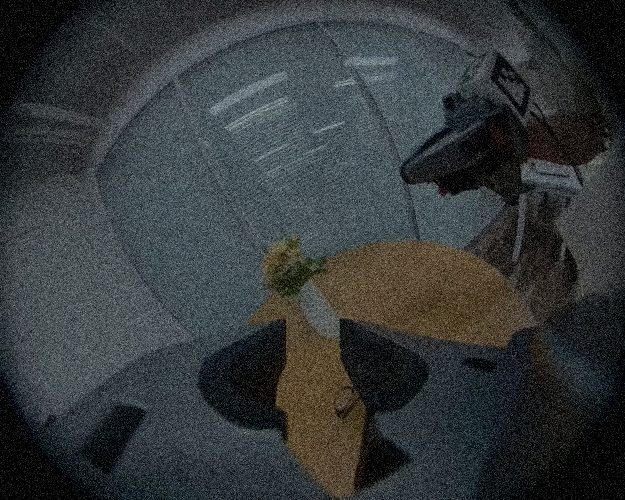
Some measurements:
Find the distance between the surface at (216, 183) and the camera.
around 28.4 inches

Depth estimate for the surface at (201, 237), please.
around 31.7 inches

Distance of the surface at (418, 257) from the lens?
around 19.6 inches

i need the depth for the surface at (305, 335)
around 17.2 inches

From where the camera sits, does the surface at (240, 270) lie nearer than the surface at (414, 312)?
no

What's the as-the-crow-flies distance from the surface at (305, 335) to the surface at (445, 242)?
around 59.2 inches

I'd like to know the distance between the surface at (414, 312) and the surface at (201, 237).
around 43.8 inches

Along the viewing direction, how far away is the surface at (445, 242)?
around 44.1 inches

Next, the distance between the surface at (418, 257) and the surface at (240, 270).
around 38.8 inches

